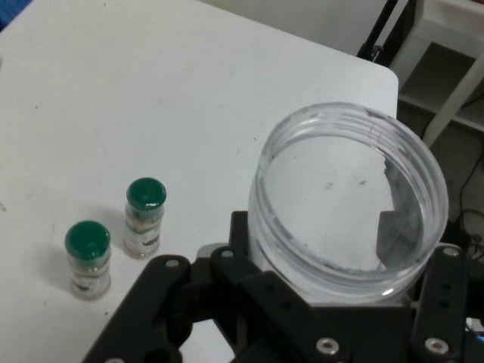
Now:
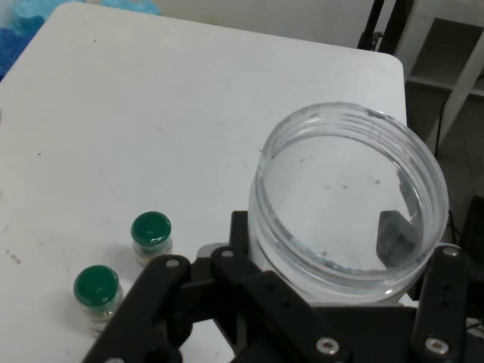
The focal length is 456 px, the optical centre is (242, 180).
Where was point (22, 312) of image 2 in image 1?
[4, 259]
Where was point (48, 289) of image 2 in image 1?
[32, 240]
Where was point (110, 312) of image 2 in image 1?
[97, 268]
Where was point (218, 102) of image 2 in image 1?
[219, 86]
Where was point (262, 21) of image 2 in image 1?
[267, 17]
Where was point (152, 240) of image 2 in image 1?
[146, 204]
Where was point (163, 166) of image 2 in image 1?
[159, 140]
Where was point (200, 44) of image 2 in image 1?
[208, 28]
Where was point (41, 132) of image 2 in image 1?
[41, 88]
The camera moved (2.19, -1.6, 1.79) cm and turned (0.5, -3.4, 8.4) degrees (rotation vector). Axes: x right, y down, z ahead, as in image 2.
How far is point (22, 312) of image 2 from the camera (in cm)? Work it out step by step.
In image 1: (4, 259)
Lens distortion: small
Without the rotation = (4, 259) rotated by (-0.5, 3.4, -8.4) degrees = (51, 292)
Disparity in x = 51 − 22 = 29 px
Pixels from centre = 51 − 242 = -191 px
Depth = (focal length × move right − pixels from centre × move ahead) ÷ disparity = (456 × 2.19 − (-191) × 1.79) ÷ 29 = (998.64 − (-341.89)) ÷ 29 = 1340.53 ÷ 29 = 46.2 cm
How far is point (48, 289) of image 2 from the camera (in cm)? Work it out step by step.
In image 1: (32, 240)
Lens distortion: small
Without the rotation = (32, 240) rotated by (-0.5, 3.4, -8.4) degrees = (75, 270)
Disparity in x = 75 − 48 = 27 px
Pixels from centre = 75 − 242 = -167 px
Depth = (focal length × move right − pixels from centre × move ahead) ÷ disparity = (456 × 2.19 − (-167) × 1.79) ÷ 27 = (998.64 − (-298.93)) ÷ 27 = 1297.57 ÷ 27 = 48.1 cm
